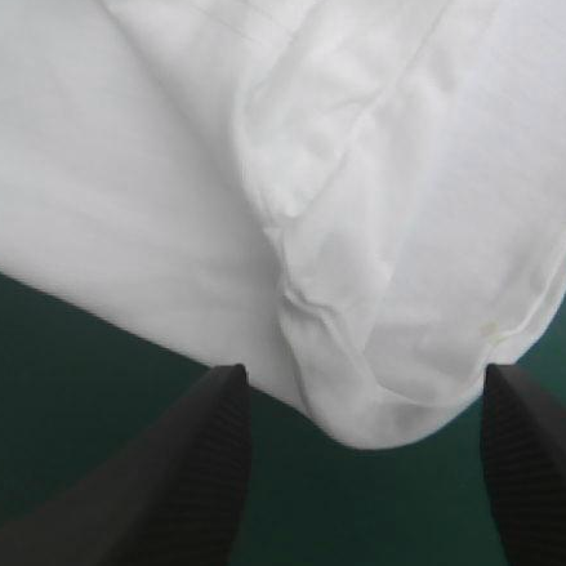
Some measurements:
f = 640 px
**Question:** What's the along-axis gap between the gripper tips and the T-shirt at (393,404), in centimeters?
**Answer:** about 3.3 centimeters

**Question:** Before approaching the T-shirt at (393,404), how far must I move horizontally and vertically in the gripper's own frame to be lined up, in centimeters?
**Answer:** right 0.9 centimeters, then down 2.2 centimeters

